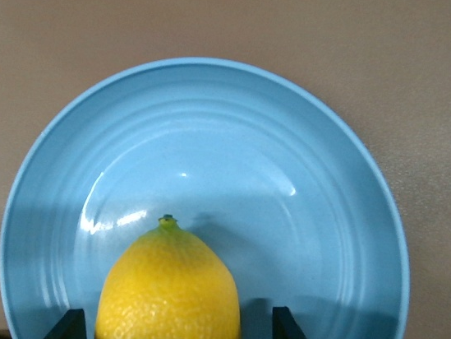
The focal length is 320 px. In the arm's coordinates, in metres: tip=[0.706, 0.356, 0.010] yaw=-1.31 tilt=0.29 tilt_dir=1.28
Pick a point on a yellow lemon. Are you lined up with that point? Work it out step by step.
Yellow lemon: pixel (169, 310)
Spot straight below the gripper: (179, 312)
Error right in the picture ~ 0.013 m (measured in the arm's xy plane; from this camera angle, the point appears left of the landing spot)
Error up in the picture ~ 0.018 m
Picture right, in the arm's axes = (cos(yaw), sin(yaw)) = (cos(-1.31), sin(-1.31)) = (0.258, -0.966)
Picture up, in the arm's axes = (-sin(yaw), cos(yaw)) = (0.966, 0.258)
Move = error right * picture right + error up * picture up = 0.013 * (0.258, -0.966) + 0.018 * (0.966, 0.258) = (0.021, -0.008) m
Goal = tip + move = (0.706, 0.356) + (0.021, -0.008) = (0.727, 0.348) m
Distance to move = sqrt(0.021**2 + (-0.008)**2) = 0.022 m
Lined up (within 0.02 m)? 0.022 >= 0.02, so no
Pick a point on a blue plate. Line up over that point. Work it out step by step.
Blue plate: pixel (306, 203)
Spot straight below the gripper: (179, 312)
Error right in the picture ~ 0.064 m
Error up in the picture ~ 0.055 m
Picture right, in the arm's axes = (cos(yaw), sin(yaw)) = (cos(-1.31), sin(-1.31)) = (0.258, -0.966)
Picture up, in the arm's axes = (-sin(yaw), cos(yaw)) = (0.966, 0.258)
Move = error right * picture right + error up * picture up = 0.064 * (0.258, -0.966) + 0.055 * (0.966, 0.258) = (0.070, -0.048) m
Goal = tip + move = (0.706, 0.356) + (0.070, -0.048) = (0.776, 0.308) m
Distance to move = sqrt(0.070**2 + (-0.048)**2) = 0.085 m
Lined up to begin with (within 0.02 m)? 0.085 >= 0.02, so no
